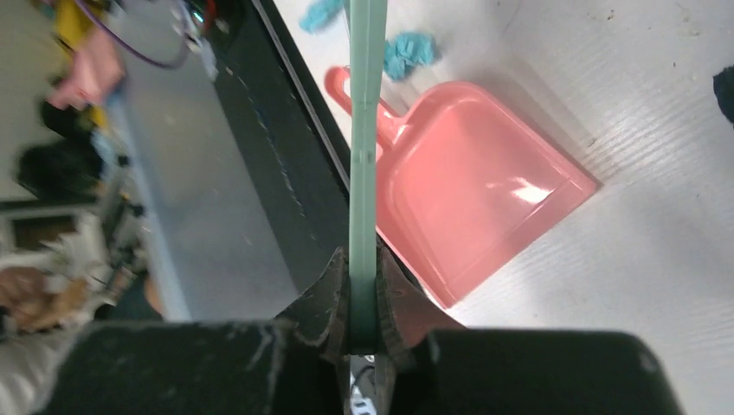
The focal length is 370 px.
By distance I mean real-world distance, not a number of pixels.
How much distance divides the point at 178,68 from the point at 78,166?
215.4 cm

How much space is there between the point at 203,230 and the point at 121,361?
0.61 m

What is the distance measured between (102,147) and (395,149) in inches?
102.69

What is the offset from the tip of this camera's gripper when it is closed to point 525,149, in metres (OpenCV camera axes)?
(0.109, -0.060, 0.105)

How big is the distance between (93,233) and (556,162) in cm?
104.5

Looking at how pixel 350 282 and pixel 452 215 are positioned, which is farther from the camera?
pixel 452 215

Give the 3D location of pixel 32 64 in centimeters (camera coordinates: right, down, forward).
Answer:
(-222.2, -97.2, 245.7)

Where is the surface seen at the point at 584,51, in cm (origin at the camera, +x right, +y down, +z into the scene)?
(13.3, -9.8, 22.7)

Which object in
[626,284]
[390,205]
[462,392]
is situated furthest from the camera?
[390,205]

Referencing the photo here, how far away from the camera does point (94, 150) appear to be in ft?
7.51

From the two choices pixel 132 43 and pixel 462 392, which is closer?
pixel 462 392

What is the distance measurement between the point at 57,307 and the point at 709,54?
1.24 metres

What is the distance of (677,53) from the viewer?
199 mm

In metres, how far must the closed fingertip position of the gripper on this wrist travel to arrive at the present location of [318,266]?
0.27

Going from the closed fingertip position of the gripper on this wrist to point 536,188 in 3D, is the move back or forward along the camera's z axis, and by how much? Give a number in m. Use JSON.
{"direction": "forward", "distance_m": 0.103}

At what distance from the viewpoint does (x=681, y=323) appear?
20.9cm

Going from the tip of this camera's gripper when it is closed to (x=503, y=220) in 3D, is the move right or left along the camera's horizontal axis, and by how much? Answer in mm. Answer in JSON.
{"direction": "right", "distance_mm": 100}

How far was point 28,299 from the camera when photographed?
870mm

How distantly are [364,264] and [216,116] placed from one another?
0.49 metres

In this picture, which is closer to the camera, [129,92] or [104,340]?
[104,340]

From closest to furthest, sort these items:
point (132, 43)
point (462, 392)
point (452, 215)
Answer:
point (462, 392), point (452, 215), point (132, 43)

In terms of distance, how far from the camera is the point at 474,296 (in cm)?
29.1

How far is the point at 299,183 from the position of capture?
1.387 ft

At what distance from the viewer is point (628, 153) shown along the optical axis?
217 millimetres

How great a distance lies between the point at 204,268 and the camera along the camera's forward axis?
603 millimetres

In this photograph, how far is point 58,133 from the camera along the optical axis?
2.25m

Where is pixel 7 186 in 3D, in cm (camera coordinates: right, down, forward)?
(-206.0, -14.1, 211.9)
